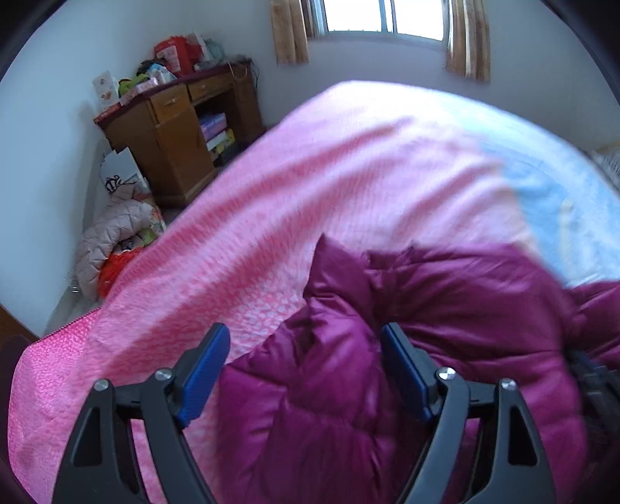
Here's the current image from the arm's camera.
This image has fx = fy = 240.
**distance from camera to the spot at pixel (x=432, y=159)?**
236 millimetres.

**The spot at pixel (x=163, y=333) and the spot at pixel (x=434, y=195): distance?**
250 millimetres.

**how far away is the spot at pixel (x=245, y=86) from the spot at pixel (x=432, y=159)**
1775 millimetres.

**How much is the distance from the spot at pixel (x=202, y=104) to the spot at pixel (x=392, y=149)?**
1695 millimetres.

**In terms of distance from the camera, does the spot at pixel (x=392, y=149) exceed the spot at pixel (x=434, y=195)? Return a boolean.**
True

